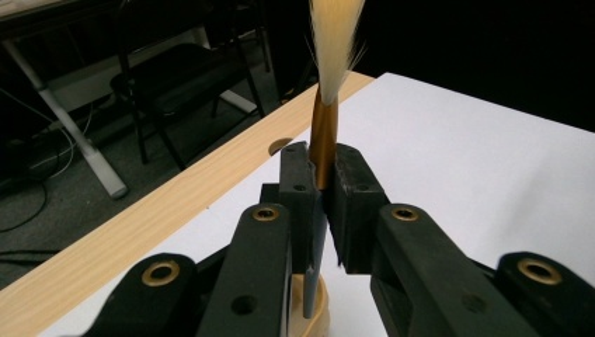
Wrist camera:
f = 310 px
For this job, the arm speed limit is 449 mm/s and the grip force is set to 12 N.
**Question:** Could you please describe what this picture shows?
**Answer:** A black robotic gripper holds a brush with pale bristles upright above a light-coloured round container, with a white sheet on a wooden table and a dark folding chair in the background.

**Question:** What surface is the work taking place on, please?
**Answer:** It is a light wooden table partly covered with a white sheet.

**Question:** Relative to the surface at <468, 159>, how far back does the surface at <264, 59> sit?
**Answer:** approx. 64.2 inches

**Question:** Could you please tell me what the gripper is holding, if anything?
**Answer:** A brush with pale bristles

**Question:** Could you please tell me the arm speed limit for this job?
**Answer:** The arm speed limit is 449 mm/s.

